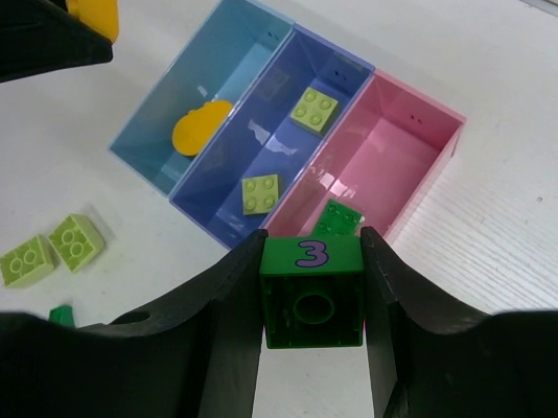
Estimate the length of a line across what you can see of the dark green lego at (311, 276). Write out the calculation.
Physical size ≈ 3.4 cm
Endpoints: (310, 236), (313, 345)
Size in pixels = √((313 - 310)² + (345 - 236)²) = 109 px
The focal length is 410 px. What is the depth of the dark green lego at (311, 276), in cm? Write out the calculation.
Depth = focal length · physical size / size in pixels = 410 · 3.4 / 109 = 12.8 cm
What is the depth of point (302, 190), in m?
0.30
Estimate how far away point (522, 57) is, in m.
0.35
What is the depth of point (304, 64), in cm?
35.3
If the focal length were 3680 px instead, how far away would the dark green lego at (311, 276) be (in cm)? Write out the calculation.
Depth = focal length · physical size / size in pixels = 3680 · 3.4 / 109 = 114.8 cm
